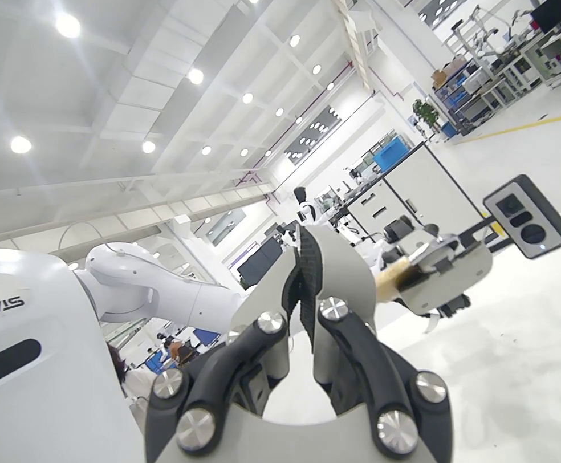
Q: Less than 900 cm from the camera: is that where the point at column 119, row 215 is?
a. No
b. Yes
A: b
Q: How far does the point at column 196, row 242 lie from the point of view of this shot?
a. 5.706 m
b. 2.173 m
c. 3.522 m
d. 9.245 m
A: a
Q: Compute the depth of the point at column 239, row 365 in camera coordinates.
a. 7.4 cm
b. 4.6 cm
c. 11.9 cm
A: a
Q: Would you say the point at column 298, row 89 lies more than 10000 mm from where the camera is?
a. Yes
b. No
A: b
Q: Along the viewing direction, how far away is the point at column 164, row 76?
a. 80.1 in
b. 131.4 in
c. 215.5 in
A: b
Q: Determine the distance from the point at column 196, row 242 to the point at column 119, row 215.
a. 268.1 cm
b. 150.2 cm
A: b
